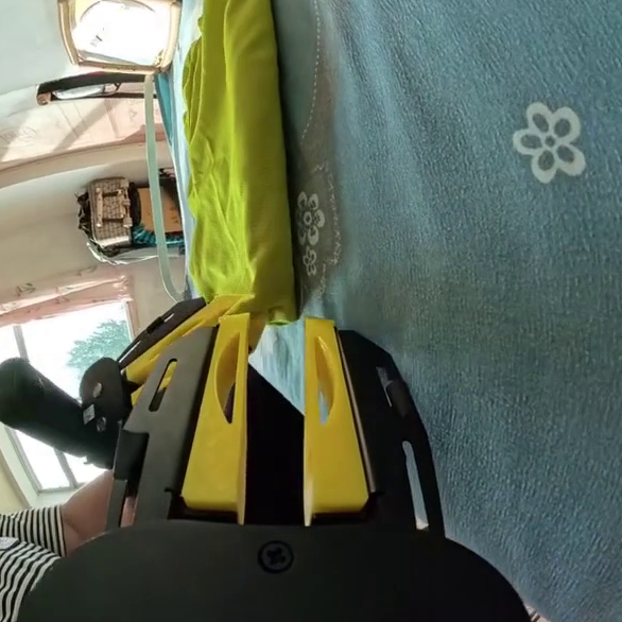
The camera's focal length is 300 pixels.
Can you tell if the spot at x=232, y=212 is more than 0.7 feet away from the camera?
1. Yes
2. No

1

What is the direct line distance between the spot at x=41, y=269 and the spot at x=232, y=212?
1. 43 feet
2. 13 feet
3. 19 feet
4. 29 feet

2

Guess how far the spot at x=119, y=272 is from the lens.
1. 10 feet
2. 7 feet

1

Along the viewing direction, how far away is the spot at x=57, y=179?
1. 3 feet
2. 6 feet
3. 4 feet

2

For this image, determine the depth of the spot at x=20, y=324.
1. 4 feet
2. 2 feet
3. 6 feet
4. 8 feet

4

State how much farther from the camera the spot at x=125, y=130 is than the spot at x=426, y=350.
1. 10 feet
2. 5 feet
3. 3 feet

2

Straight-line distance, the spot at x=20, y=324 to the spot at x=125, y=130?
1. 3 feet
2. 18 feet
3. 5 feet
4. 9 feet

4

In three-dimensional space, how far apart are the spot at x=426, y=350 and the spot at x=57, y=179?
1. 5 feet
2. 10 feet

2

